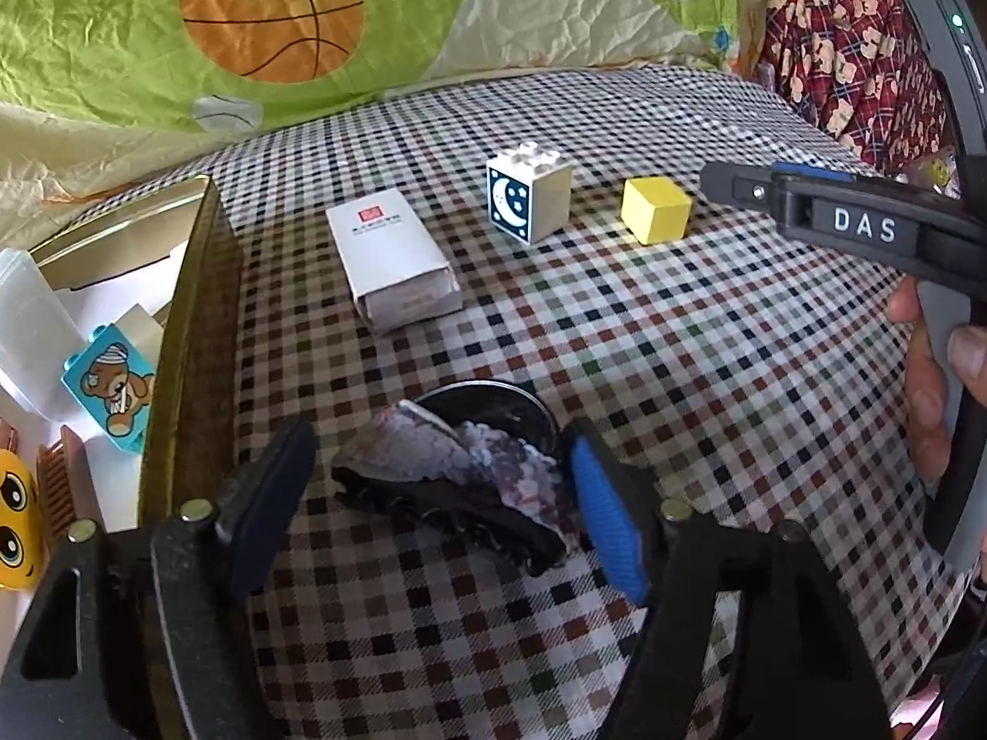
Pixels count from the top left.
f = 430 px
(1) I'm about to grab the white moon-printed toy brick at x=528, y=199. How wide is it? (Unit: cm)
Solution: roughly 4.4 cm
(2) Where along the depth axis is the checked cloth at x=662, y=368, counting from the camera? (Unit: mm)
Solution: roughly 153 mm
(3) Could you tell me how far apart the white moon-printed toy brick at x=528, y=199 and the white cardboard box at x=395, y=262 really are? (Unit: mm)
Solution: roughly 72 mm
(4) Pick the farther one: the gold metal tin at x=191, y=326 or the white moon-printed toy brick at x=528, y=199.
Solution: the white moon-printed toy brick
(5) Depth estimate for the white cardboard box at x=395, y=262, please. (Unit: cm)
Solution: roughly 17.3 cm
